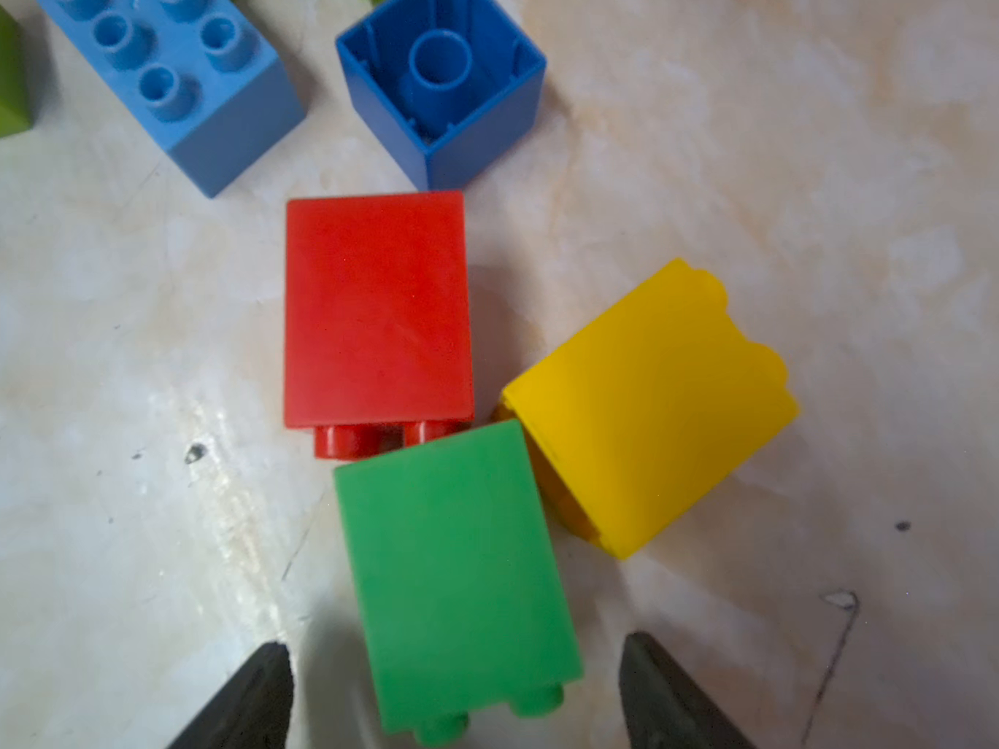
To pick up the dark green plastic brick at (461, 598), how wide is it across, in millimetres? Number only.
31
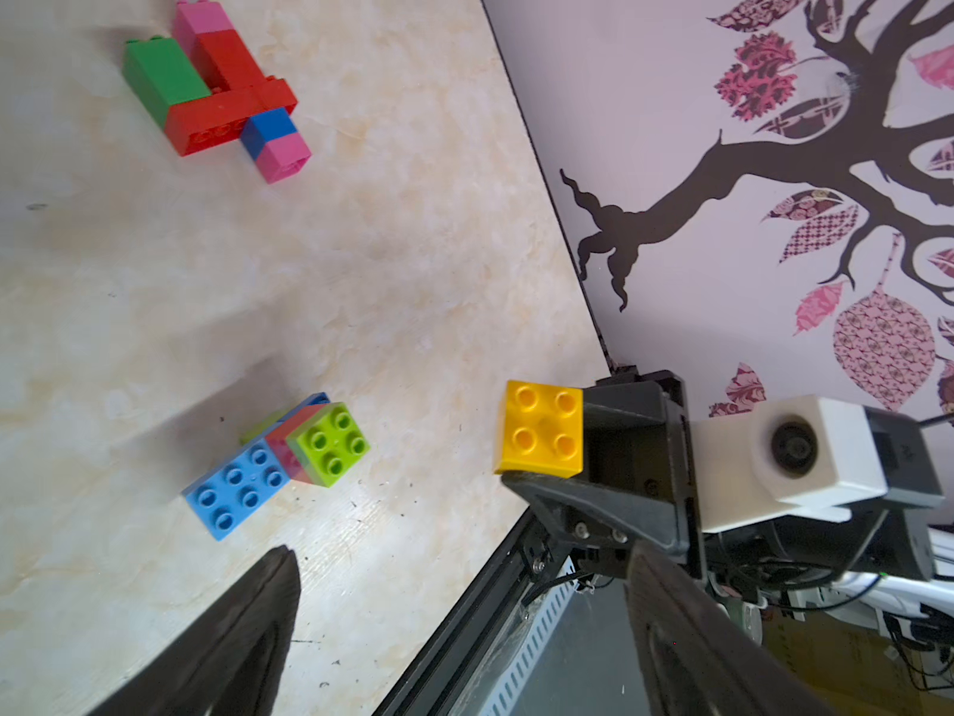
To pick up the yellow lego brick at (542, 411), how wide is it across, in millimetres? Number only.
33
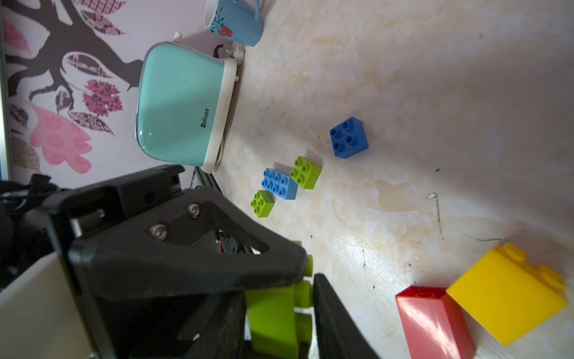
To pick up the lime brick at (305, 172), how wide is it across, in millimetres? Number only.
36
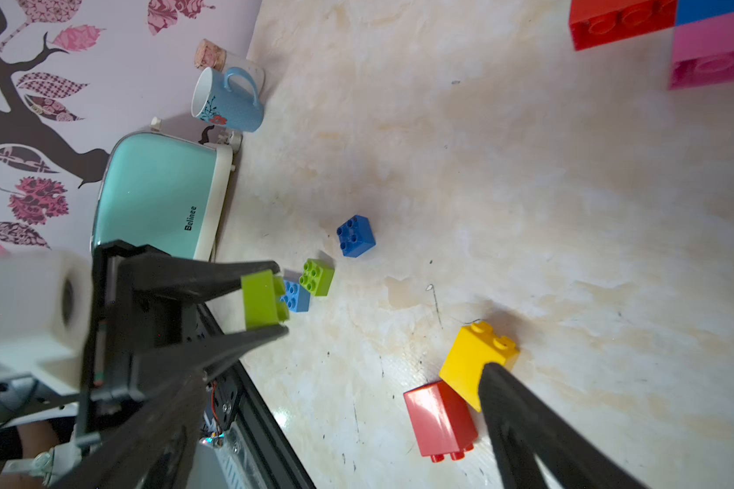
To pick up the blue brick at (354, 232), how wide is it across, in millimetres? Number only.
37
